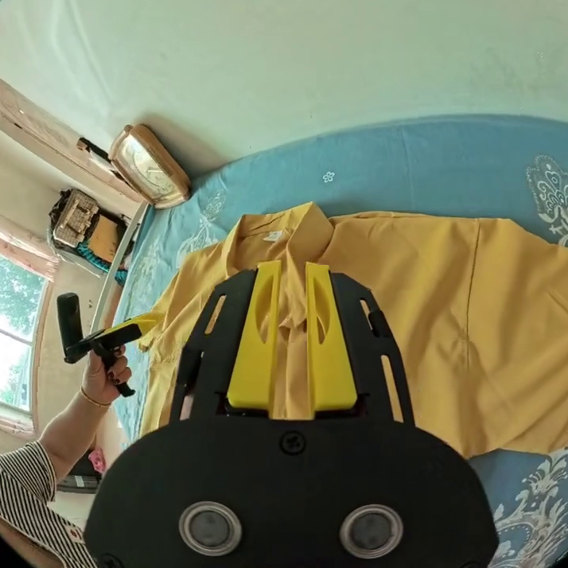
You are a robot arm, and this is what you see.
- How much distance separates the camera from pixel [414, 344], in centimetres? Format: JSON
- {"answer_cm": 21}
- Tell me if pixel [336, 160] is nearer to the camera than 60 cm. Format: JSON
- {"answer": true}
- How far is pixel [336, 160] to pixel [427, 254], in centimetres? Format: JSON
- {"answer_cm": 25}
